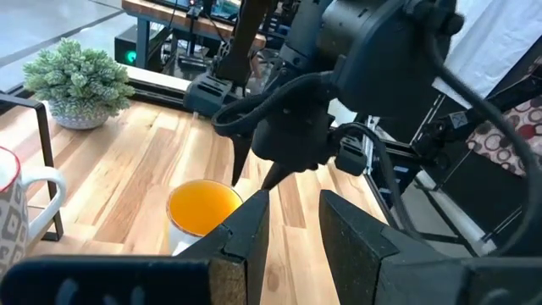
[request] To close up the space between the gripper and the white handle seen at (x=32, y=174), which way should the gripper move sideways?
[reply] Left
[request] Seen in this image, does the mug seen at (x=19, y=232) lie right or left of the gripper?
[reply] Left
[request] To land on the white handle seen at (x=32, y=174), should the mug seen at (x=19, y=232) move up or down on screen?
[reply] Up
